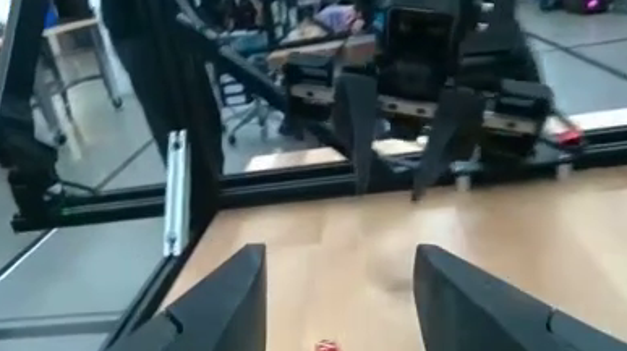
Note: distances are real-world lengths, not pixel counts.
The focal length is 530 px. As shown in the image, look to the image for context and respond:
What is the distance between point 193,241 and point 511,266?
0.331 meters

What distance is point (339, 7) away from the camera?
2.091m

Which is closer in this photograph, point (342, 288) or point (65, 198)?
point (342, 288)

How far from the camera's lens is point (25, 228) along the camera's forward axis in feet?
2.278

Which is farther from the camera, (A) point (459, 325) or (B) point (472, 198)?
(B) point (472, 198)

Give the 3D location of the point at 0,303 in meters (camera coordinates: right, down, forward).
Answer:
(-1.300, 0.531, 2.138)

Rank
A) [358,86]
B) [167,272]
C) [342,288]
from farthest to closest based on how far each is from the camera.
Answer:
[167,272] → [342,288] → [358,86]

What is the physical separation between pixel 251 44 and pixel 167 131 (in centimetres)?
143.7

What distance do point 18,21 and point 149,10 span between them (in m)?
0.173

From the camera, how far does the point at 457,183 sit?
1.939ft

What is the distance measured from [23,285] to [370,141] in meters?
2.377

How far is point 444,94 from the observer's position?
34.6 cm

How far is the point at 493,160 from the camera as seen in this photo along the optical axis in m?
0.593

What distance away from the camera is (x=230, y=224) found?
0.615 meters

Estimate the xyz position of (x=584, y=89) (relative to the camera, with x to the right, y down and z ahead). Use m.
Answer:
(1.562, -0.497, 3.089)

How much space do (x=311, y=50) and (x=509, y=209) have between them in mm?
1431

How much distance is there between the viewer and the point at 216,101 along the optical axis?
2.070 feet

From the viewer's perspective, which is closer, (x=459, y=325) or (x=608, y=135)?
(x=459, y=325)

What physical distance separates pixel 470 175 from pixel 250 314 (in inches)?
21.17

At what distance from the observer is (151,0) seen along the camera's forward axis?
565mm

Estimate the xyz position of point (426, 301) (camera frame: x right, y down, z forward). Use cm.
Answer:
(2.1, 2.4, 10.1)

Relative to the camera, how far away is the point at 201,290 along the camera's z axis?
8.0 centimetres

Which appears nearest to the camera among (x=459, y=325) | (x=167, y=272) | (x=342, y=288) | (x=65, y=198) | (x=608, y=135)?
(x=459, y=325)
